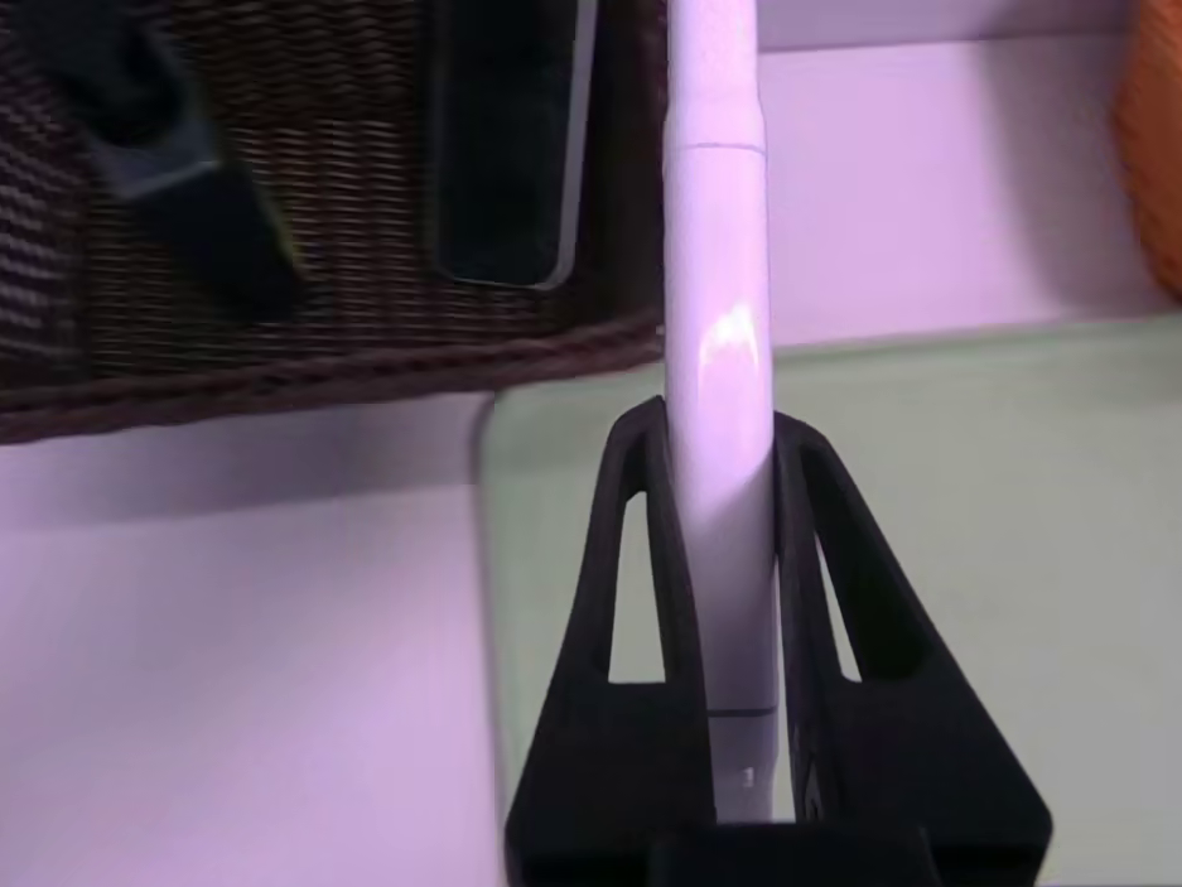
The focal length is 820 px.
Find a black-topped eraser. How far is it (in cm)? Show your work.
Position in the image: (206, 211)
Opposite edges: (108, 189), (212, 124)
Size in the image = √((212 - 108)² + (189 - 124)²) = 123 px
True size ≈ 3.9 cm
Depth = focal length × true size / size in the image = 820 × 3.9 / 123 = 26.0 cm
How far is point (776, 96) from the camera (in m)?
0.416
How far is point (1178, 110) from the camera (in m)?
0.342
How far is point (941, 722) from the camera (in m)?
0.064
